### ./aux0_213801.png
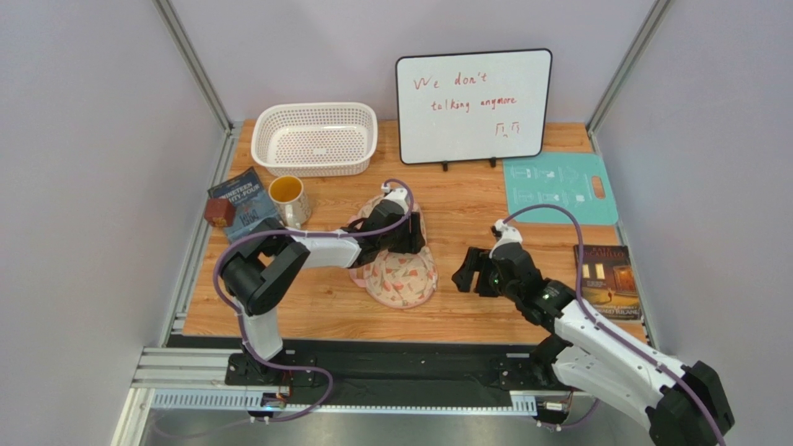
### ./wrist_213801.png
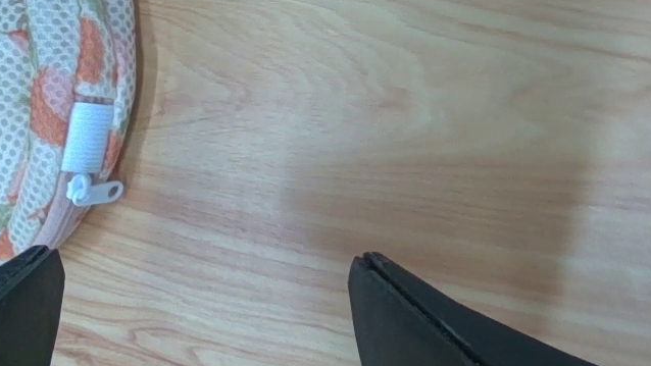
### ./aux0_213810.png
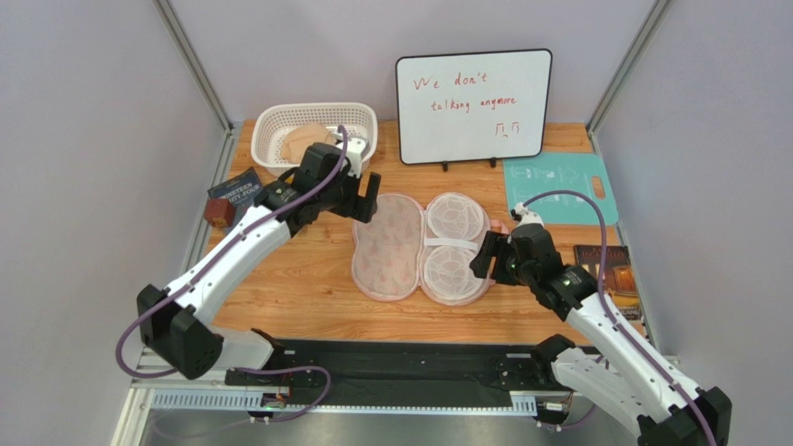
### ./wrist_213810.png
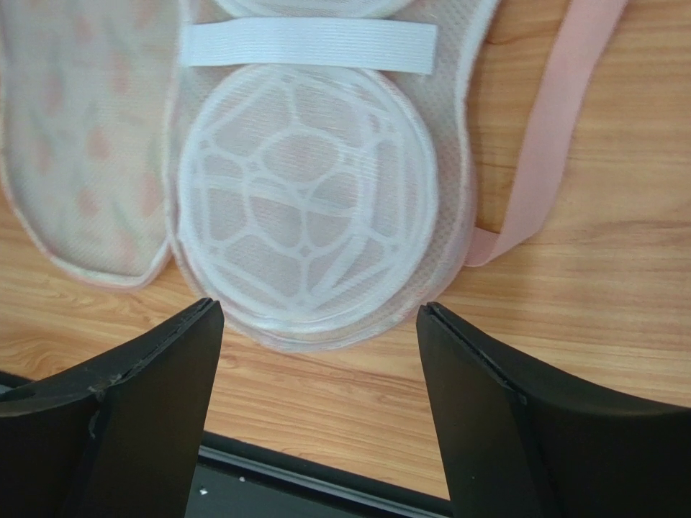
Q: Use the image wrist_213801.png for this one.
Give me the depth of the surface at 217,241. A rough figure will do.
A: 0.22 metres
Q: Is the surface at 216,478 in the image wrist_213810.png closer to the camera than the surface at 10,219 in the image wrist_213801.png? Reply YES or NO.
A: NO
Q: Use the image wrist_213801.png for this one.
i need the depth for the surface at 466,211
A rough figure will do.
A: 0.20 metres
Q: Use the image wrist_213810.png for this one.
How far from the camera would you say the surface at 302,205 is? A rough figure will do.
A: 0.27 metres
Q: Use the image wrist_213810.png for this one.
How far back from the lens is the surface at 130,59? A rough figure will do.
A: 0.29 metres
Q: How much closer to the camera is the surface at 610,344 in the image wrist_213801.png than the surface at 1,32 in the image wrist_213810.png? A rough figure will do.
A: 0.14 metres
